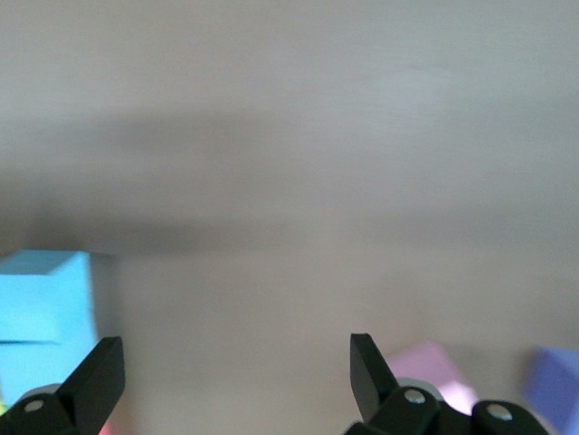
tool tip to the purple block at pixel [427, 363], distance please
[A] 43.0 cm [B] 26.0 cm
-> B
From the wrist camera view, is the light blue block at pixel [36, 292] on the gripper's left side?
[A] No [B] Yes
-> B
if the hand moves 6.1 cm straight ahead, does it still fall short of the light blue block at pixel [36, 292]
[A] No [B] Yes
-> B
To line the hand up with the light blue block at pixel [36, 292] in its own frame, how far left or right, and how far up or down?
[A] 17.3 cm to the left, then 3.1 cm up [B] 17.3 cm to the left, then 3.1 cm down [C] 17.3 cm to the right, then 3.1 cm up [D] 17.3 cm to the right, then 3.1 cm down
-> B
